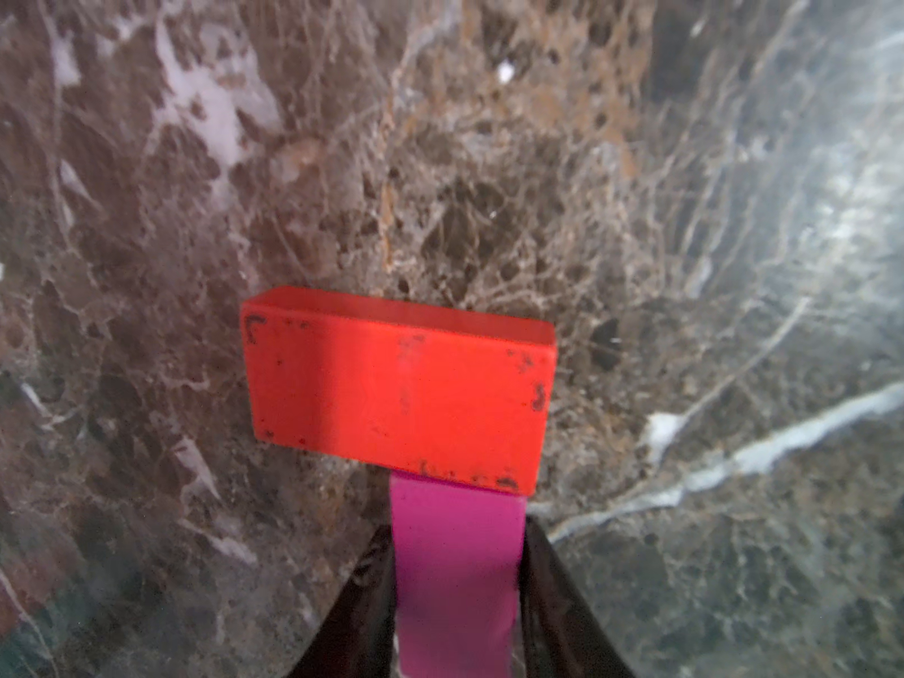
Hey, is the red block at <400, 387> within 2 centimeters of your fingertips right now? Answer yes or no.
No

